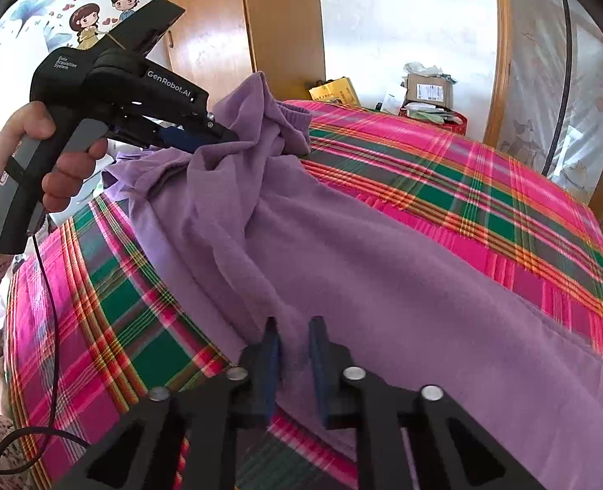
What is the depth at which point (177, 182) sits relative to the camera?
27.2 centimetres

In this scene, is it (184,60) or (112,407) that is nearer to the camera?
(112,407)

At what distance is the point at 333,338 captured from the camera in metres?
0.131

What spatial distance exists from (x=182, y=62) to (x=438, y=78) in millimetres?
1183

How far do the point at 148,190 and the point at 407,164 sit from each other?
322 mm

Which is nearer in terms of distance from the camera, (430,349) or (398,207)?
(430,349)

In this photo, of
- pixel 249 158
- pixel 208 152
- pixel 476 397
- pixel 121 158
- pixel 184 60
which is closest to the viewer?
pixel 476 397

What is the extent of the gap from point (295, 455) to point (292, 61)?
1.418 metres

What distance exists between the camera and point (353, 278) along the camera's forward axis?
155 millimetres

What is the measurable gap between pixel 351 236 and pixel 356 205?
41mm

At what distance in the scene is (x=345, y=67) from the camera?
119.1cm

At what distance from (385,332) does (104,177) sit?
0.393 m

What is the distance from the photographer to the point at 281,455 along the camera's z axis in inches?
3.75

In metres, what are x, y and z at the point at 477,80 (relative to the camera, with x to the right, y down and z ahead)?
(0.822, -0.783, 0.783)

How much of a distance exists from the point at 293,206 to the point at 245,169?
0.187 feet

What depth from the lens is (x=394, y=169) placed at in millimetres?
283

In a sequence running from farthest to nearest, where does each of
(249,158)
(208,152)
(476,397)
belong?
(249,158) > (208,152) > (476,397)

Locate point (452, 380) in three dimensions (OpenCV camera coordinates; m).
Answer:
(0.082, 0.071, 0.104)

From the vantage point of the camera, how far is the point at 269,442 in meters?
0.101

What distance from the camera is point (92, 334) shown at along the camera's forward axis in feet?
0.481

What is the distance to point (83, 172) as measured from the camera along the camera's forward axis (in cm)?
12.7

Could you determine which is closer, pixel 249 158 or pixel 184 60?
pixel 249 158

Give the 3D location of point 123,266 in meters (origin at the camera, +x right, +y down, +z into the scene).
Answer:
(-0.171, 0.019, 0.200)
